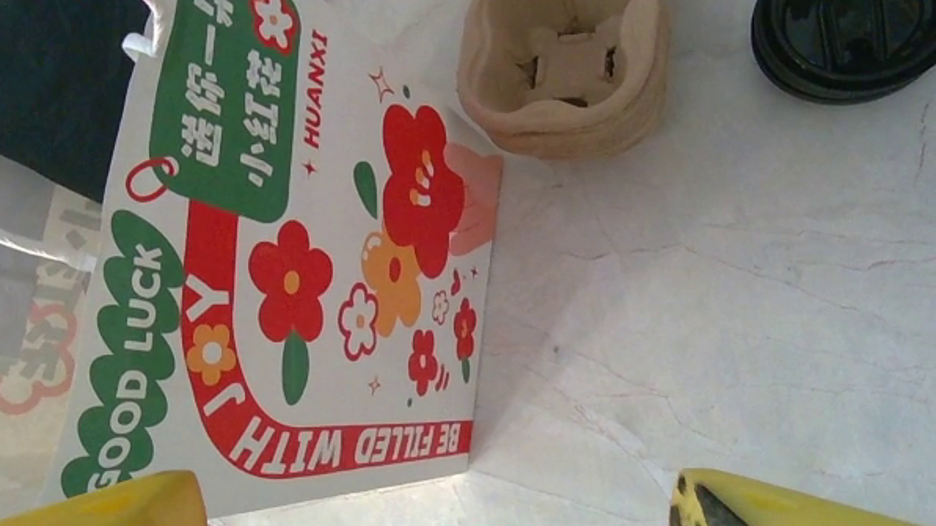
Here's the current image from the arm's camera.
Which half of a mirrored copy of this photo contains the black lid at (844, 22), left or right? left
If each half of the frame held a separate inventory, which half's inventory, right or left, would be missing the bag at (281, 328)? right
